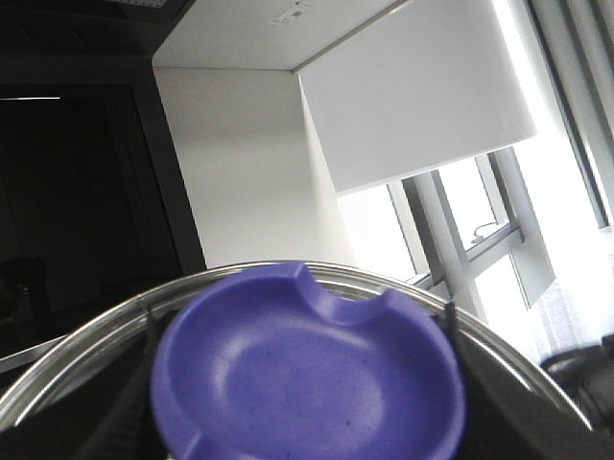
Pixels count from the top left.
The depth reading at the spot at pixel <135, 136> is 53cm.
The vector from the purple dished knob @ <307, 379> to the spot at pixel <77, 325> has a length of 47cm.
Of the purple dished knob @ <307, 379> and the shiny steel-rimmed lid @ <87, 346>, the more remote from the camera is the shiny steel-rimmed lid.
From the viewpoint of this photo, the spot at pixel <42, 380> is 12cm away.
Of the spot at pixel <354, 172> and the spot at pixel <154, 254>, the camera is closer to the spot at pixel <154, 254>.
